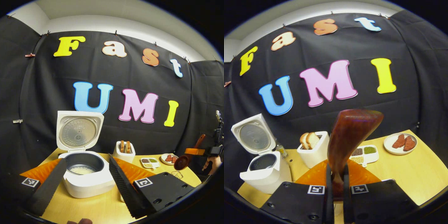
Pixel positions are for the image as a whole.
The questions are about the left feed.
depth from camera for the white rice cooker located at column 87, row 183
Estimated at 25.1 centimeters.
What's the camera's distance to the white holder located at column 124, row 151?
I'd estimate 58.8 centimeters.
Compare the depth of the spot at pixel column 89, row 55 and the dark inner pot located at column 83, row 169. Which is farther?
The spot at pixel column 89, row 55 is the more distant one.
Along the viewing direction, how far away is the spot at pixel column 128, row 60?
About 80.8 centimeters from the camera.
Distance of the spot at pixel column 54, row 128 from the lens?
75.8 centimeters from the camera.
